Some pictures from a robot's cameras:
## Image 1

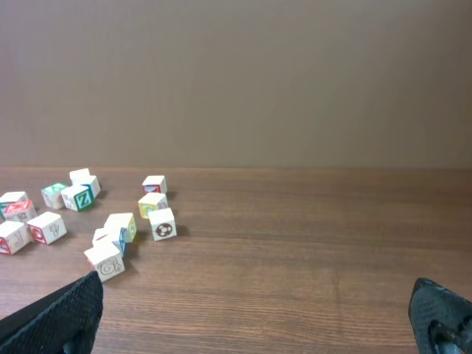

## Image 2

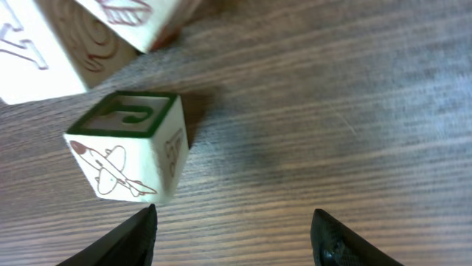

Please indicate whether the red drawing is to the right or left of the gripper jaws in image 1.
left
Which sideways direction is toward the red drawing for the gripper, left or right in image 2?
left
